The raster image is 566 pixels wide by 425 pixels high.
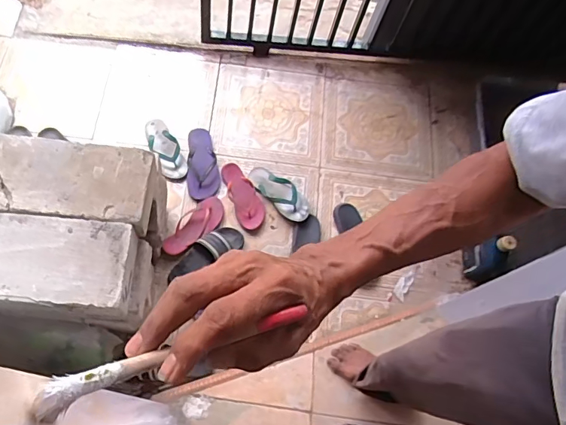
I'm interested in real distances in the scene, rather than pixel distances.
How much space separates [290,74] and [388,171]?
52.4 cm

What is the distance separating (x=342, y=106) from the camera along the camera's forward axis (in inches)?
68.72

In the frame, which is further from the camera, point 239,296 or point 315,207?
point 315,207

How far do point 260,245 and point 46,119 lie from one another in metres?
0.905

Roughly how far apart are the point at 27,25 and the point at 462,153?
5.783 ft

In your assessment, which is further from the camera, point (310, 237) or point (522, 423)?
point (310, 237)

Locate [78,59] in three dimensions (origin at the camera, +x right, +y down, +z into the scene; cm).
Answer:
(-79.4, -59.6, 169.9)

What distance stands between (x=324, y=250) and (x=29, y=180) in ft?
3.020

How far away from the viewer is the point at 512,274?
45.09 inches

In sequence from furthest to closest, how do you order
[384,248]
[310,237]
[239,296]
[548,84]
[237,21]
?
[237,21] > [548,84] > [310,237] > [384,248] > [239,296]

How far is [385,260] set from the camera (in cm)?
35.9

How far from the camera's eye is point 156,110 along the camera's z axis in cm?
162.7

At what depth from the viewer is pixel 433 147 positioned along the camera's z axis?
5.675ft

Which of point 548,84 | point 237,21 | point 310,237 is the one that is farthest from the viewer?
point 237,21

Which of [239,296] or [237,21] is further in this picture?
[237,21]

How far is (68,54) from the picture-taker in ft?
5.581

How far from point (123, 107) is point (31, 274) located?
0.876 m

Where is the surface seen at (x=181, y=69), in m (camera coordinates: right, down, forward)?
(-0.390, -0.545, 1.715)

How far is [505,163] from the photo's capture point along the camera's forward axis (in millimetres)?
401

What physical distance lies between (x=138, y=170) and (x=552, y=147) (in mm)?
900

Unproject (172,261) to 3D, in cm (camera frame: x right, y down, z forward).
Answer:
(-34.9, 15.4, 139.1)

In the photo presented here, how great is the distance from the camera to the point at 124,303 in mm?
958

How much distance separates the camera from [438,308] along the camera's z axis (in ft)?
4.459
